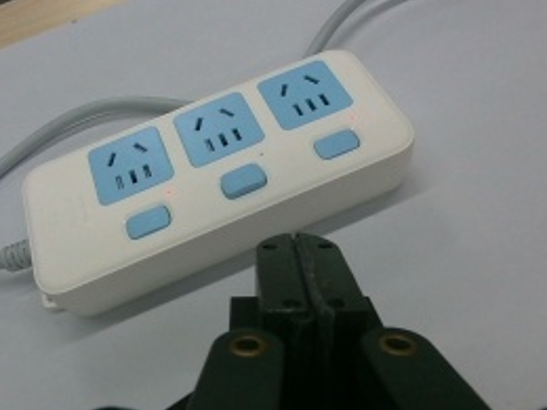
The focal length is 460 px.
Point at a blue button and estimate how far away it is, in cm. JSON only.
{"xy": [339, 144], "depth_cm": 19.0}
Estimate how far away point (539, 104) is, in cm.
22.5
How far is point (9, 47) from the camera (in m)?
0.310
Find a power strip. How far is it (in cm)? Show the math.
Location: (152, 202)
Opposite edges: (31, 255), (391, 102)
Apparent span = √((391 - 31)² + (255 - 102)²) = 391 px
Physical span ≈ 16.5 cm
Depth = focal length × physical span / apparent span = 460 × 16.5 / 391 = 19.4 cm
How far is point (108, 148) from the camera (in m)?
0.207
